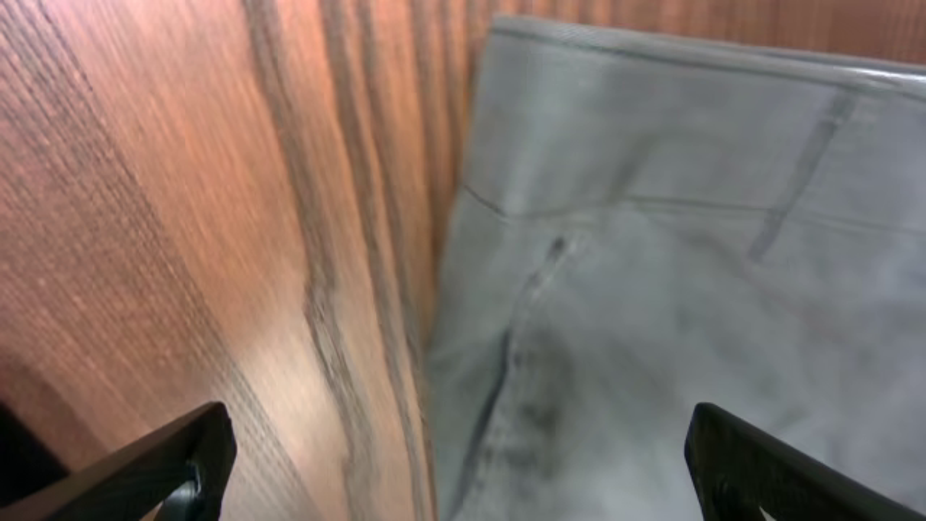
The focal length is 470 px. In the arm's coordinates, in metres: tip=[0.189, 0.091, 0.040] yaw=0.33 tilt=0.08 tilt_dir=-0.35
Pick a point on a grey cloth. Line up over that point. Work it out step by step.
Grey cloth: pixel (683, 268)
Where the gripper would land: (450, 285)
Gap right in the image ≈ 0.072 m
Gap up in the image ≈ 0.005 m
Image right, in the arm's axes = (cos(yaw), sin(yaw)) = (cos(0.33), sin(0.33)) = (0.946, 0.324)
Image up, in the arm's axes = (-sin(yaw), cos(yaw)) = (-0.324, 0.946)
Move = gap right × image right + gap up × image up = 0.072 × (0.946, 0.324) + 0.005 × (-0.324, 0.946) = (0.066, 0.028) m
New position = tip + move = (0.189, 0.091) + (0.066, 0.028) = (0.255, 0.119) m
Length of the move = √(0.066² + 0.028²) = 0.072 m
Already lined up (within 0.02 m)? 0.072 ≥ 0.02, so no
